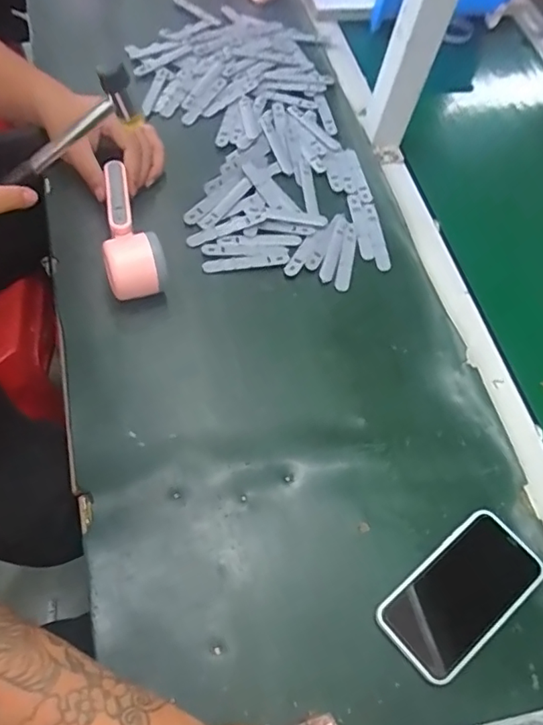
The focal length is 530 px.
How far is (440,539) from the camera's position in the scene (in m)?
0.463

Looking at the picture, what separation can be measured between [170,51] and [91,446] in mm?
572

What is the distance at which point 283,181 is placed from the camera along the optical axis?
26.45 inches

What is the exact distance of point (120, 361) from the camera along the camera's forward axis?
523 millimetres

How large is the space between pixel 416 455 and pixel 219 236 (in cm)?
31.8

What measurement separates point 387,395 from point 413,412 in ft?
0.103

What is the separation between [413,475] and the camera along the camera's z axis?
498mm

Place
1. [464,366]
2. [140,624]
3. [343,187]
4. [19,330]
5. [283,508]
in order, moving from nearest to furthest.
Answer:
[140,624], [283,508], [464,366], [343,187], [19,330]

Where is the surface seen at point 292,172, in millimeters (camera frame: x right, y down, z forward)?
(23, -225, 683)

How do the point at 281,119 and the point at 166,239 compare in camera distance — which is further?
the point at 281,119

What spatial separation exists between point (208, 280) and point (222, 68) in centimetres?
33.5

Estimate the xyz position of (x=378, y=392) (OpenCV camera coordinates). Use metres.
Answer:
(0.107, 0.033, 0.548)

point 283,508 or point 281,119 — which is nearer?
point 283,508

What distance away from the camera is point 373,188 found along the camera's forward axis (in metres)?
0.684

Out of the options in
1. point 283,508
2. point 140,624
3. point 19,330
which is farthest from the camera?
point 19,330

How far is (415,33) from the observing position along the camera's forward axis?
625 millimetres

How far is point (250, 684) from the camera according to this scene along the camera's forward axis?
37.9cm

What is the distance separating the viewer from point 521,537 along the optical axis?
1.529 feet

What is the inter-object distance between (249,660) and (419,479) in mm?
226

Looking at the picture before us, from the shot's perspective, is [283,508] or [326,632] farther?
[283,508]

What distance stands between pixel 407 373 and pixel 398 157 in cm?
32.2

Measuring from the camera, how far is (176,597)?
0.410 metres

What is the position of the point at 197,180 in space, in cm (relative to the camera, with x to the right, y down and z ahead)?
(-9.0, -21.2, 65.5)
